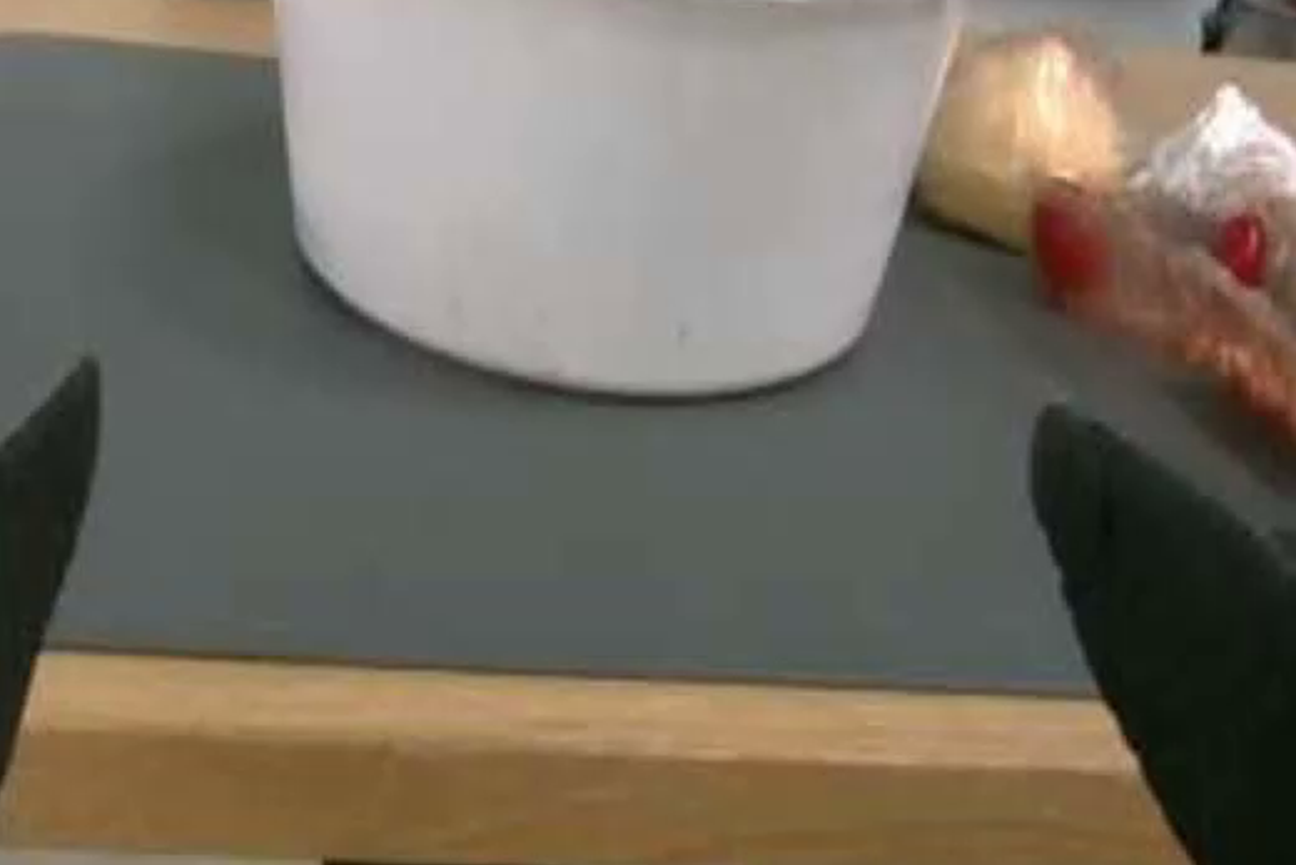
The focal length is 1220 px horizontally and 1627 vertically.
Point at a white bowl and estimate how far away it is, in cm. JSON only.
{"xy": [614, 90], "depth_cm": 29.6}
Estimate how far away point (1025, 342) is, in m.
0.403
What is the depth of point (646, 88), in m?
0.297
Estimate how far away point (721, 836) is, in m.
0.245
